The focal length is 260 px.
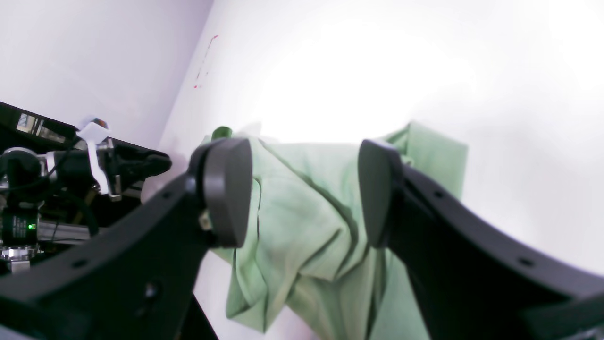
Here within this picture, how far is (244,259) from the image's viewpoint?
293mm
